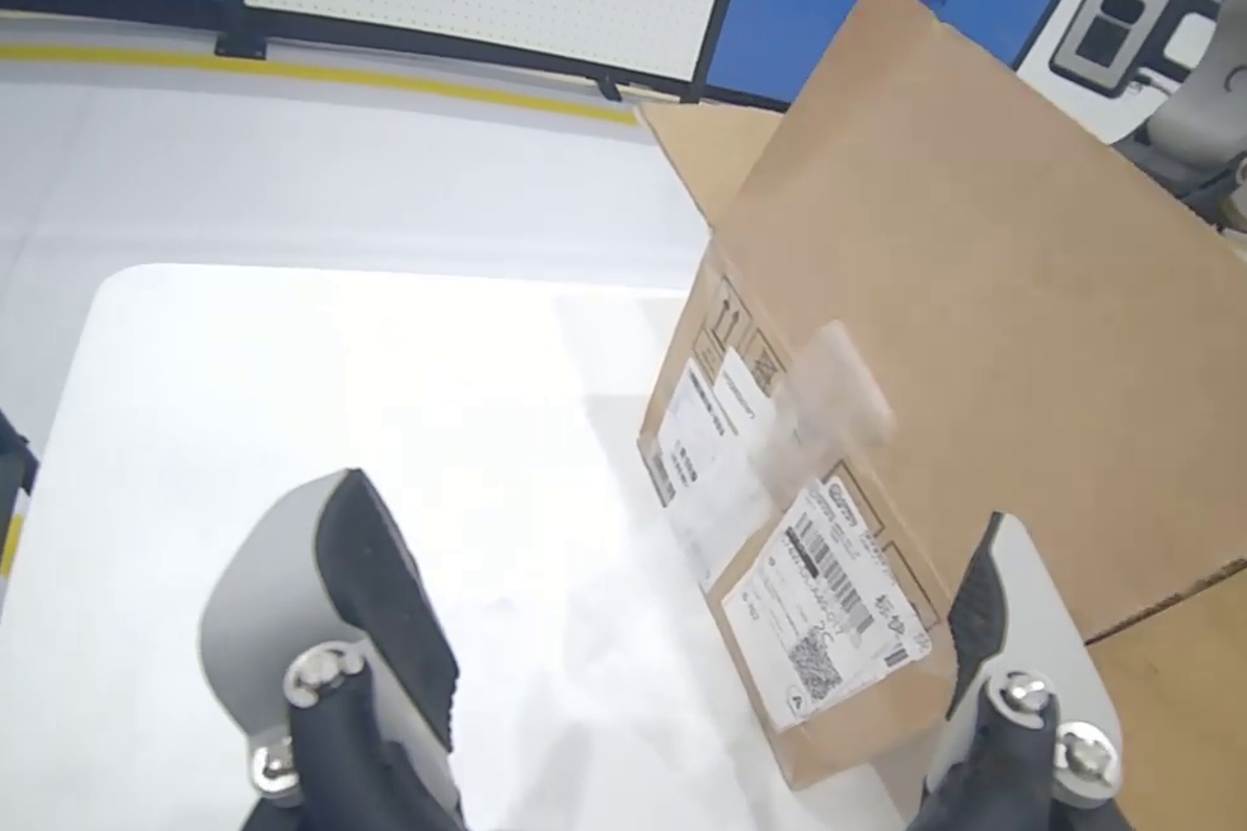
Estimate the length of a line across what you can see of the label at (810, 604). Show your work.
Actual span: about 7.8 cm
Opposite edges: (772, 533), (857, 691)
Apparent span = sqrt((857 - 772)^2 + (691 - 533)^2) = 179 px
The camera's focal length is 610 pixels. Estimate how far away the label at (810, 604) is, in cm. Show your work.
Distance = focal length * actual span / apparent span = 610 * 7.8 / 179 = 26.6 cm
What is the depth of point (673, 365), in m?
0.36
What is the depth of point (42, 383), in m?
0.97
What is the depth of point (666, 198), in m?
1.99
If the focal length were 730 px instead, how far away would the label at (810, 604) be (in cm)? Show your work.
Distance = focal length * actual span / apparent span = 730 * 7.8 / 179 = 31.8 cm
